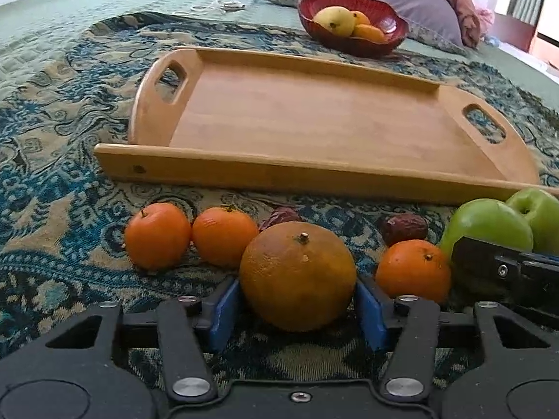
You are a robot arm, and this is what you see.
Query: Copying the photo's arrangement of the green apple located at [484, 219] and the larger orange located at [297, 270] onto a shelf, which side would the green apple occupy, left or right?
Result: right
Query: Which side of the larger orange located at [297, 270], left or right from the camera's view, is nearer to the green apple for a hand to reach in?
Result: right
